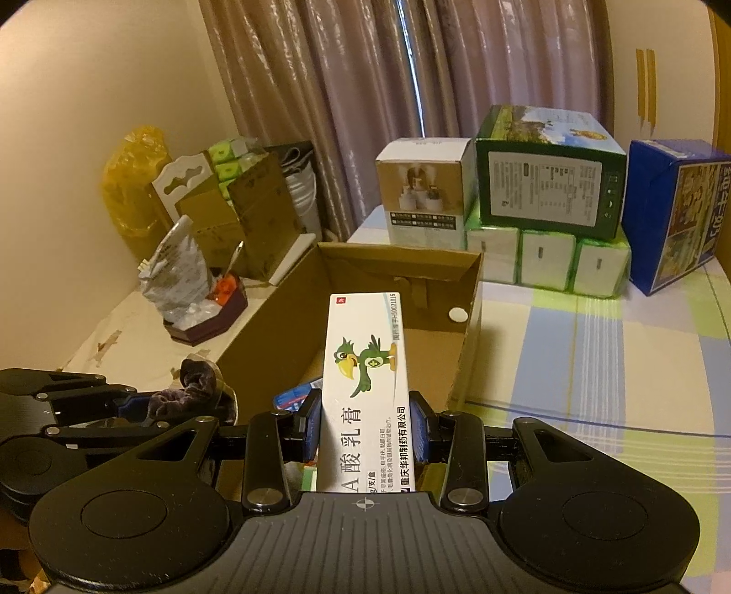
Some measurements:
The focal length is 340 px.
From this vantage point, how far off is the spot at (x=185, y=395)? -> 18.5 centimetres
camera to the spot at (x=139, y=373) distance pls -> 94.6 centimetres
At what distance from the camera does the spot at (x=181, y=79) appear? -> 130.0 centimetres
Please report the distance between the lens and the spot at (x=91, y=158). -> 102.7 centimetres
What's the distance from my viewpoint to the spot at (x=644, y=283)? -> 40.1 centimetres
